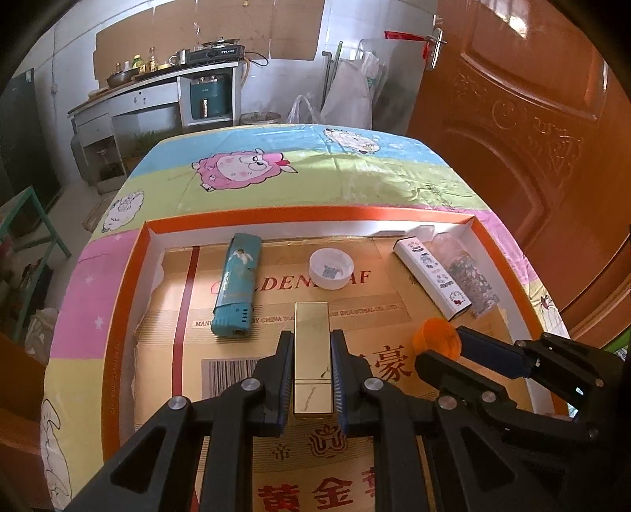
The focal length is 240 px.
Measured from the camera, the spot at 380,99 is 1132 millimeters away.
The z-distance from the camera to the spot at 501,232 is 258 millimeters.
In the depth comparison of the spot at 378,305 and the spot at 478,397, the closer one is the spot at 478,397.
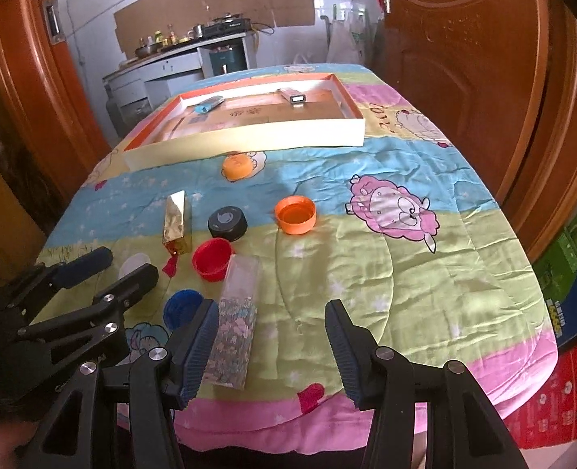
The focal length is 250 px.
Measured from the camera, the spot at 425,194 is 204 millimeters away.
The z-distance from the camera to the spot at 323,59 is 1698 millimeters.
In the depth comparison of the spot at 197,177 and the spot at 231,389, the closer one is the spot at 231,389.
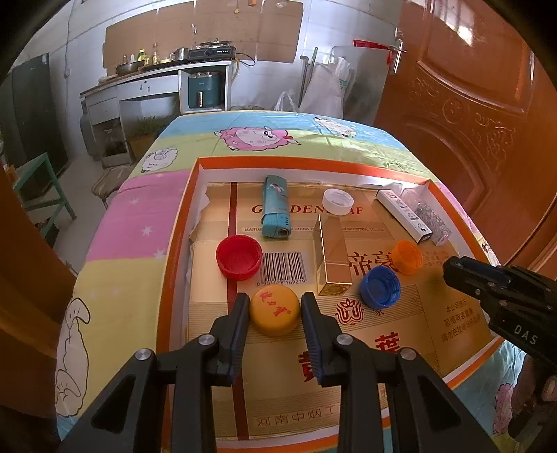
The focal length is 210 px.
Measured from the camera, the spot at 243,285 is 138 millimeters away.
The z-distance from the camera to the spot at 155,122 is 1346 millimeters.
In the depth comparison of the spot at 287,366 and the spot at 201,106, the closer one is the spot at 287,366.
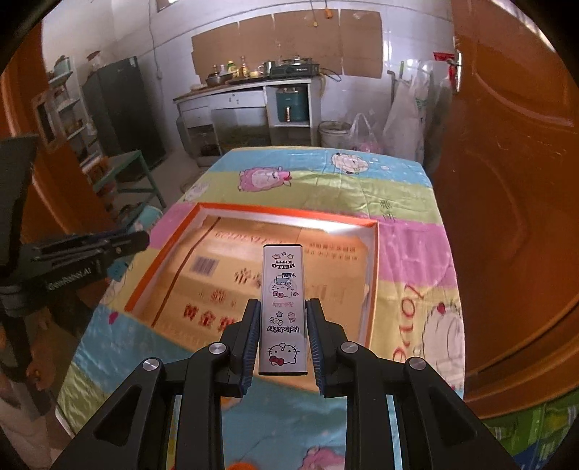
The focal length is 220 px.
Measured from the camera, the spot at 413,267 is 274 millimeters away.
The z-distance from the camera to the spot at 464,276 is 544 millimeters.
In the depth comparison of the spot at 173,373 and the spot at 134,96, the closer one is the spot at 173,373.
